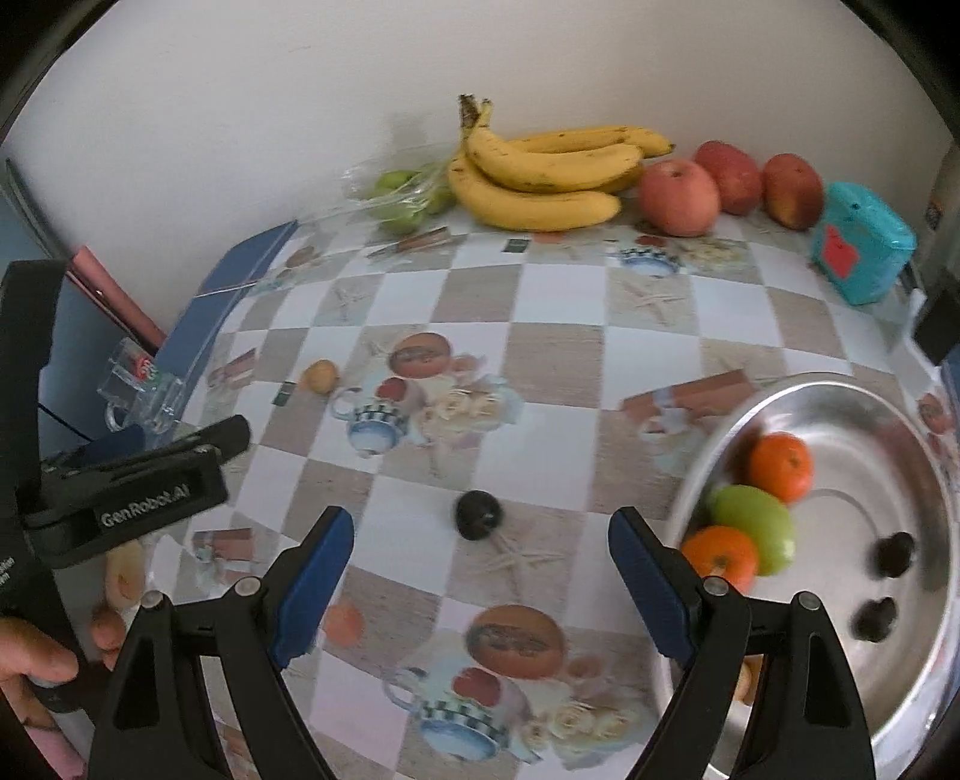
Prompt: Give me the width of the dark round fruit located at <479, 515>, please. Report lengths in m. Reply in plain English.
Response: I'd say 0.027 m.

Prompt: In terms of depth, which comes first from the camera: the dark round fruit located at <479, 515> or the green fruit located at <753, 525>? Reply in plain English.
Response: The green fruit sits closer.

